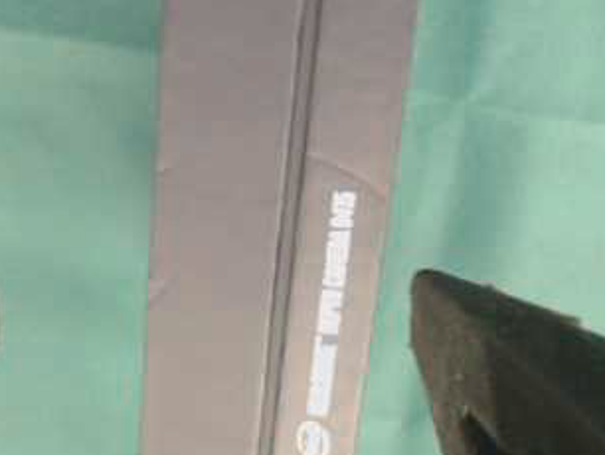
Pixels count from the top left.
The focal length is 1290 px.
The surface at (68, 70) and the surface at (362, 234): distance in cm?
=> 12.3 cm
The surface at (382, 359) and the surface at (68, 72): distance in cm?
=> 12.9 cm
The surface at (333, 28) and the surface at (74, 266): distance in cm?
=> 15.6 cm
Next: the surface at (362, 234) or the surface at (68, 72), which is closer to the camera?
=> the surface at (362, 234)
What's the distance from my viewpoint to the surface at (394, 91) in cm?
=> 26.5 cm
